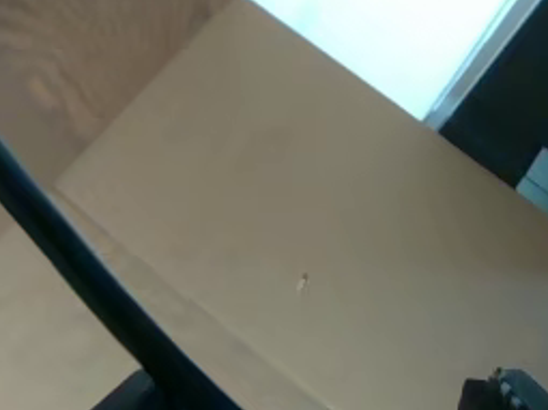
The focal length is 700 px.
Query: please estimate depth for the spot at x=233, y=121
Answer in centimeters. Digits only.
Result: 103.5
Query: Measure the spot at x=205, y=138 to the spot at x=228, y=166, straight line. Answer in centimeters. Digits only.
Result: 5.5
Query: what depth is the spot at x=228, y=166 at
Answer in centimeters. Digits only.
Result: 102.0
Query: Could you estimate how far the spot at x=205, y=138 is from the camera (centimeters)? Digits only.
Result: 102.8
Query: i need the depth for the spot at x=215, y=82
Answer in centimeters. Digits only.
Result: 104.6
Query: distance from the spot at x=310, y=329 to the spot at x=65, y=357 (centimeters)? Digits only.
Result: 32.8
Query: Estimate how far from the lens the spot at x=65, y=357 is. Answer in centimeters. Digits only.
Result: 96.6
